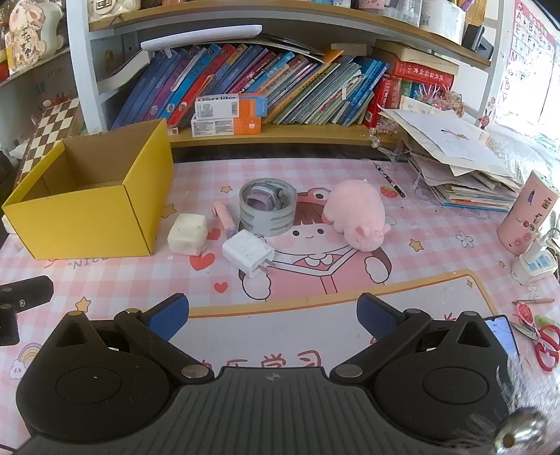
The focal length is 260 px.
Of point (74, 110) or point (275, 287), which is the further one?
point (74, 110)

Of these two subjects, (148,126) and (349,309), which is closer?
(349,309)

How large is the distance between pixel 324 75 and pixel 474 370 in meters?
0.597

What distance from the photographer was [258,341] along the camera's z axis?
0.259 meters

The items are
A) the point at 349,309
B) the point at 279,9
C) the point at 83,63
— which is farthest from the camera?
the point at 279,9

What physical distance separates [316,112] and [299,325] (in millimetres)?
480

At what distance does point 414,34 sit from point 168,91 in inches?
21.74

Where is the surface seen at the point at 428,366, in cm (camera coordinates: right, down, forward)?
(4.0, 3.4, 5.1)

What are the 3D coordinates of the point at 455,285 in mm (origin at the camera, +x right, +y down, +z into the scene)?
(274, 78, 311)

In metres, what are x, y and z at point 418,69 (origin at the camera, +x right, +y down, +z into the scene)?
(0.376, -0.417, 0.491)

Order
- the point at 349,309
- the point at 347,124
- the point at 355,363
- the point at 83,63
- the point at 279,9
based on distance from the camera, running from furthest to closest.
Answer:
the point at 347,124 → the point at 279,9 → the point at 83,63 → the point at 349,309 → the point at 355,363

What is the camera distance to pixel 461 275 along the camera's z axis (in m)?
0.324

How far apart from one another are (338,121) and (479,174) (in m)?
0.357

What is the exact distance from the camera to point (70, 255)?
0.312 metres

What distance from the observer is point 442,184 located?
17.17 inches

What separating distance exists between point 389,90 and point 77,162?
718 millimetres

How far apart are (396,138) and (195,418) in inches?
26.07

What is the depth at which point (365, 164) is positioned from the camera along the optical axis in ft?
1.757

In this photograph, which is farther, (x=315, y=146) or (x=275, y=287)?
(x=315, y=146)

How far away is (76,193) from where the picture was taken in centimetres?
24.4

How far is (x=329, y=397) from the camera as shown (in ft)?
0.154

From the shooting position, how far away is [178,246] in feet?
1.076

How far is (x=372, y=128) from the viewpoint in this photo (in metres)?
0.550
